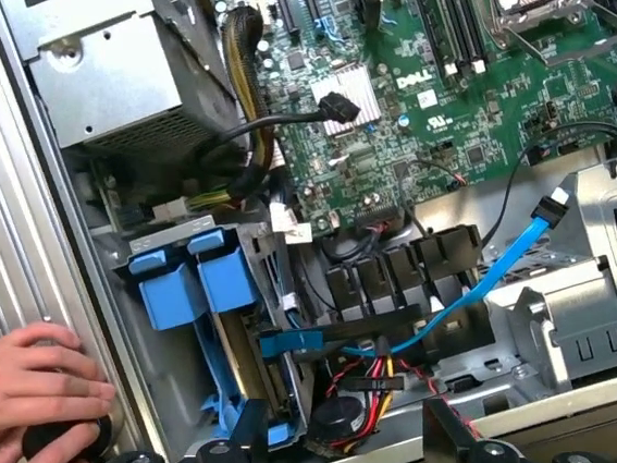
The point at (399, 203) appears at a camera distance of 34.2cm.
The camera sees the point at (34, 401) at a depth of 32.8cm.
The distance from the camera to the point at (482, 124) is 33.6cm.
